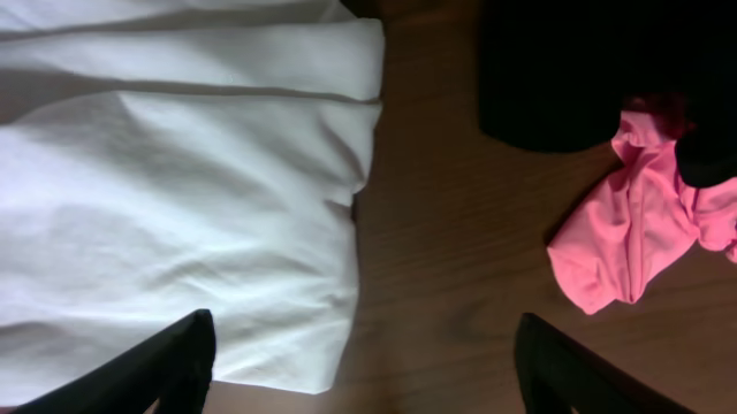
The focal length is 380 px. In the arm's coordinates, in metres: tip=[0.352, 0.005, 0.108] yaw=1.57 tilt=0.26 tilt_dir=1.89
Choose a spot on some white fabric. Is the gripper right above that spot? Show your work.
White fabric: pixel (188, 130)
Where the gripper would land: (311, 195)
Error right in the picture: about -0.058 m
Error up in the picture: about 0.038 m
Picture right, in the arm's axes = (cos(yaw), sin(yaw)) = (cos(1.57), sin(1.57)) = (0.001, 1.000)
Picture up, in the arm's axes = (-sin(yaw), cos(yaw)) = (-1.000, 0.001)
Move = error right * picture right + error up * picture up = -0.058 * (0.001, 1.000) + 0.038 * (-1.000, 0.001) = (-0.038, -0.058) m
New position = tip + move = (0.352, 0.005) + (-0.038, -0.058) = (0.314, -0.053) m
Distance to move = sqrt((-0.038)^2 + (-0.058)^2) = 0.069 m
Lined up (within 0.02 m)? 0.069 >= 0.02, so no
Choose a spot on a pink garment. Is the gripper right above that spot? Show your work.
Pink garment: pixel (638, 222)
Where the gripper would land: (311, 195)
Error right in the picture: about 0.202 m
Error up in the picture: about -0.025 m
Picture right, in the arm's axes = (cos(yaw), sin(yaw)) = (cos(1.57), sin(1.57)) = (0.001, 1.000)
Picture up, in the arm's axes = (-sin(yaw), cos(yaw)) = (-1.000, 0.001)
Move = error right * picture right + error up * picture up = 0.202 * (0.001, 1.000) + (-0.025) * (-1.000, 0.001) = (0.025, 0.202) m
New position = tip + move = (0.352, 0.005) + (0.025, 0.202) = (0.377, 0.207) m
Distance to move = sqrt(0.025^2 + 0.202^2) = 0.204 m
Lined up (within 0.02 m)? 0.204 >= 0.02, so no
